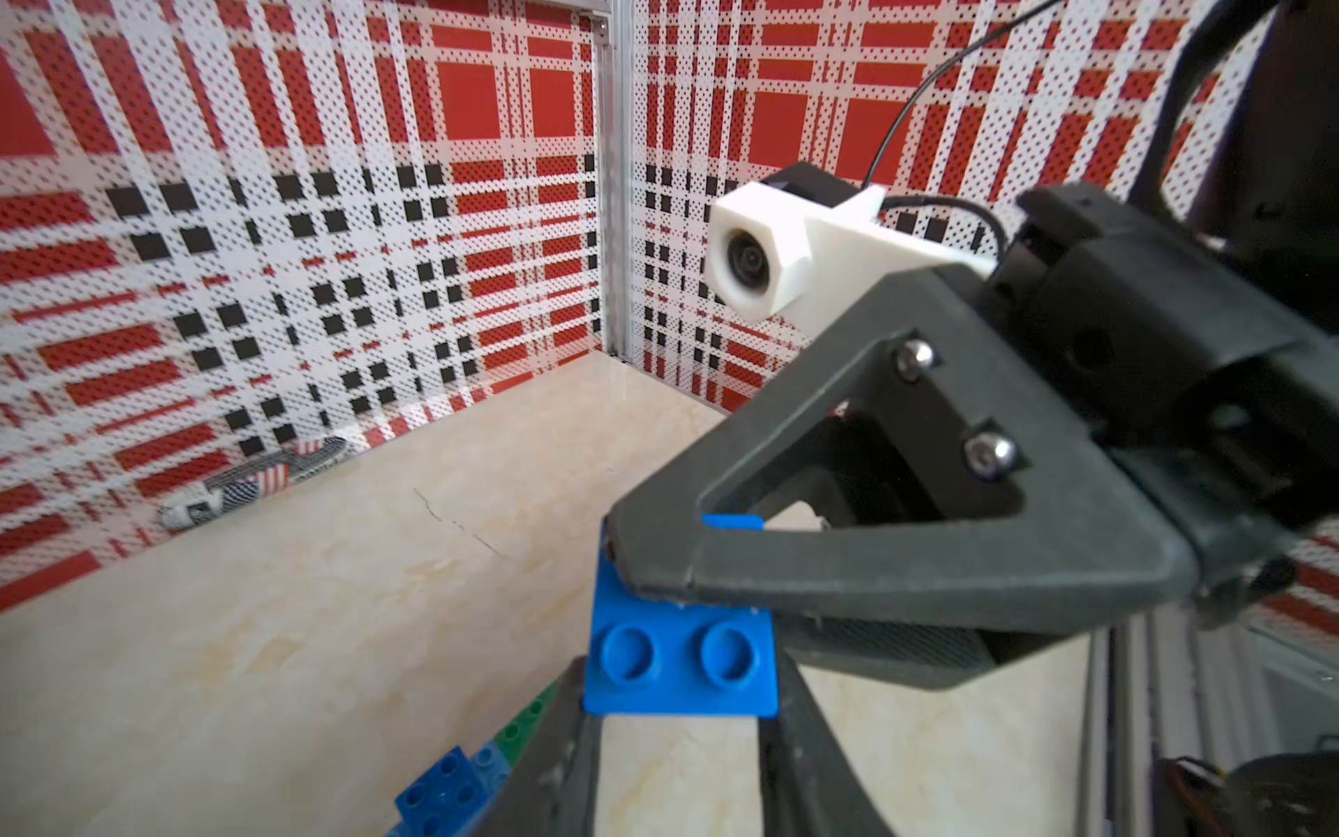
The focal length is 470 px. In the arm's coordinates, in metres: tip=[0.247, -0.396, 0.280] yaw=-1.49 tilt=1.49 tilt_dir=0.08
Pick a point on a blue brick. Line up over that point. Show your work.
Blue brick: at (681, 667)
Spot straight below the gripper: (677, 679)
Gap right in the image ≈ 0.000 m
Gap up in the image ≈ -0.008 m, ignoring height (the point only appears above the landing spot because of the viewpoint)
Image right, in the arm's axes = (cos(yaw), sin(yaw)) = (cos(-1.49), sin(-1.49)) = (0.081, -0.997)
Image up, in the arm's axes = (-sin(yaw), cos(yaw)) = (0.997, 0.081)
Move = gap right × image right + gap up × image up = 0.000 × (0.081, -0.997) + (-0.008) × (0.997, 0.081) = (-0.008, -0.001) m
Target = tip + move = (0.247, -0.396) + (-0.008, -0.001) = (0.239, -0.397) m
Length of the move = √((-0.008)² + (-0.001)²) = 0.008 m
Lined up before the move (within 0.02 m)? 0.008 < 0.02, so yes
